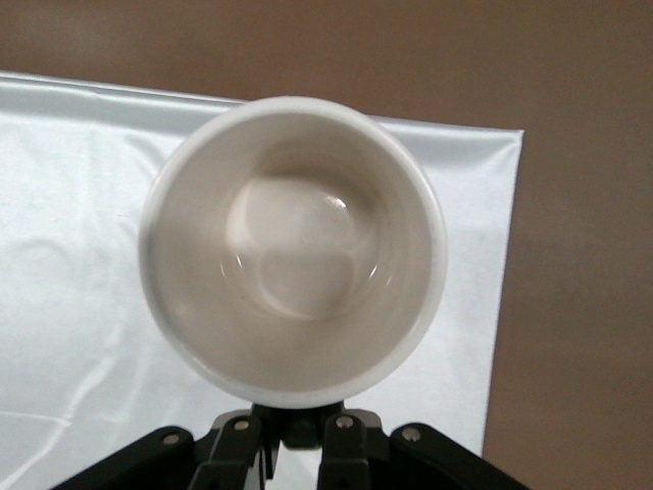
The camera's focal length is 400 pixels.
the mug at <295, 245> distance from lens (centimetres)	20.0
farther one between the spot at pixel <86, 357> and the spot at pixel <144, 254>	spot at pixel <86, 357>
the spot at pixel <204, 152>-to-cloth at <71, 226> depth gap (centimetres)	27.4
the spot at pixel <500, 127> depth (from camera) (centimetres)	38.1
